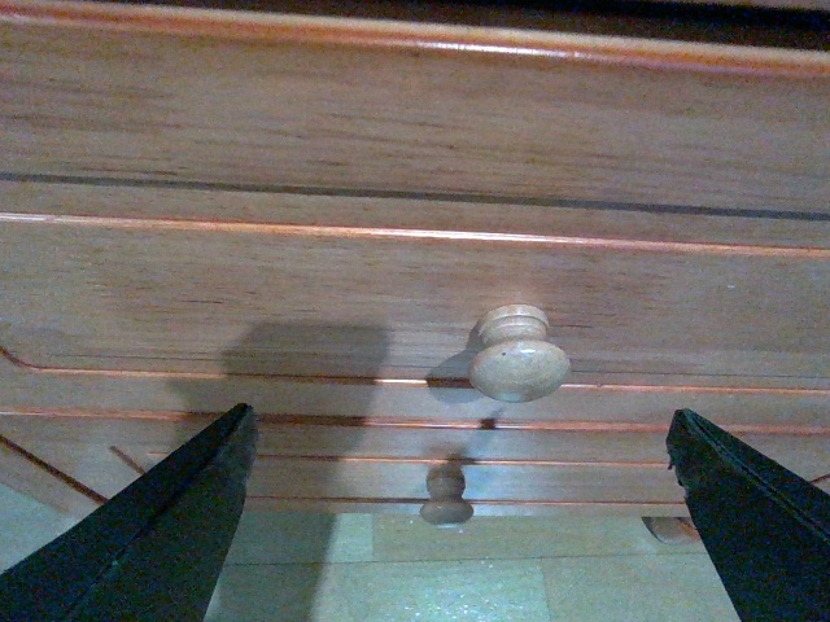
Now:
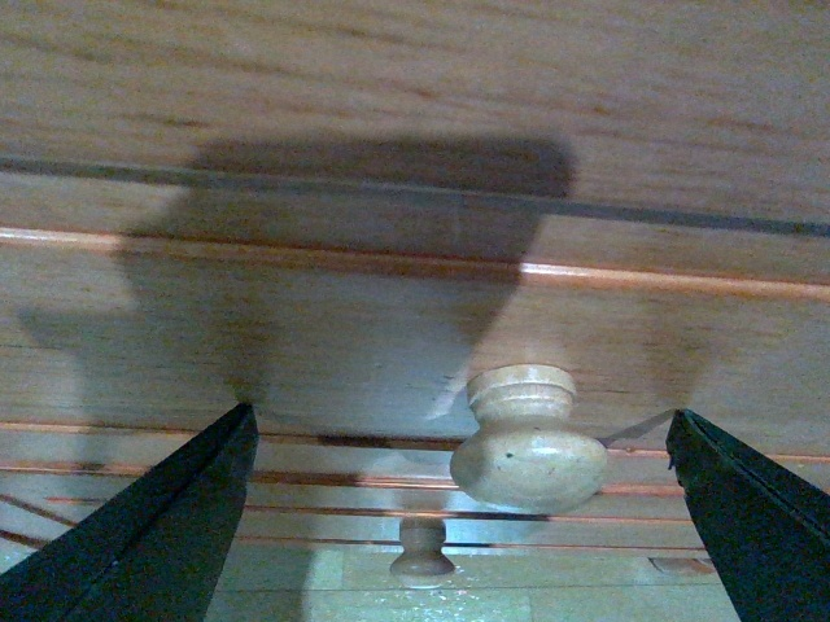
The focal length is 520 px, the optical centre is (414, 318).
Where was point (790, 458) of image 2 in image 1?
[716, 388]
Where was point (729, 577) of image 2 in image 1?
on the gripper
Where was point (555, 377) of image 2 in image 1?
[533, 312]
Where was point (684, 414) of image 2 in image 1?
on the gripper
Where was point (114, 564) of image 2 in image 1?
on the gripper
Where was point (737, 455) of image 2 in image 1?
on the gripper
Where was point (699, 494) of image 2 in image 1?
on the gripper
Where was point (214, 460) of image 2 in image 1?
on the gripper
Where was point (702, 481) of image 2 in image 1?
on the gripper
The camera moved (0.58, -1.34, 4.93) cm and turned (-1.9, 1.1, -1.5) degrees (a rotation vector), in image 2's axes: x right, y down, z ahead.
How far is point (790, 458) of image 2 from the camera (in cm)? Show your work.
Same point in image 1: (716, 388)
Lens distortion: small
With the camera's turn undone = (716, 388) rotated by (1.9, -1.1, 1.5) degrees = (700, 377)
Parallax in x = 700 - 790 = -90 px
Pixels from centre = 700 - 414 = 286 px
Depth = (focal length × move right - pixels from centre × move ahead) / parallax = (520 × 0.58 - 286 × 4.93) / (-90) = (301.6 - 1409.98) / (-90) = -1108.38 / (-90) = 12.3 cm
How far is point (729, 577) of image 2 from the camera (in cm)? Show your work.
Same point in image 1: it moves with the camera, so can't triangulate
Estimated depth ≈ 8.5 cm
